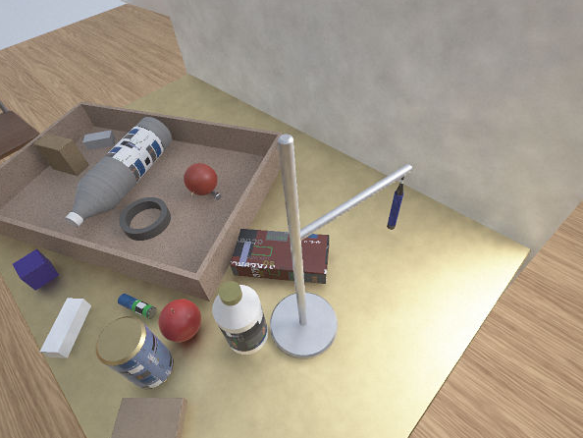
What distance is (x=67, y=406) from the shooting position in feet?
4.526

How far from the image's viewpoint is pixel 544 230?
0.600 metres

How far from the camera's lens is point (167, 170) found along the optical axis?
84.7 centimetres

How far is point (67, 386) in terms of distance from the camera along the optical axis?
1.765 feet

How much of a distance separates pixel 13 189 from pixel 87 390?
563mm

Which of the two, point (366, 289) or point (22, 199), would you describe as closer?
point (366, 289)

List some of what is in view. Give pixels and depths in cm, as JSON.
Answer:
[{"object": "bottle", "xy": [119, 170], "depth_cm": 74.5}, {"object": "battery", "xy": [136, 305], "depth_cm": 59.7}, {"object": "block", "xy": [99, 139], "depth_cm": 90.6}]

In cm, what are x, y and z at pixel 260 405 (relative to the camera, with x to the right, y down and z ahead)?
(-4.5, 27.0, 50.5)

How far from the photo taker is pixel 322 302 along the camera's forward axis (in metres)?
0.585

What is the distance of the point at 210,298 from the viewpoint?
2.016 feet

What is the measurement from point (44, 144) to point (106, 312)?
0.471 meters

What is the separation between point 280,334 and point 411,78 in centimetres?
48.6

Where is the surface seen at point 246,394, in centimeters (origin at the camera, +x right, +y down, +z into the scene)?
(-6.6, 26.0, 51.5)

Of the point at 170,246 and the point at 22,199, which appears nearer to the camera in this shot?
the point at 170,246

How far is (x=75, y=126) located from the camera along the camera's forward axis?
36.87 inches

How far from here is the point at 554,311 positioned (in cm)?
150.0

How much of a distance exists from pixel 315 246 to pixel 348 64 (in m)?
0.362
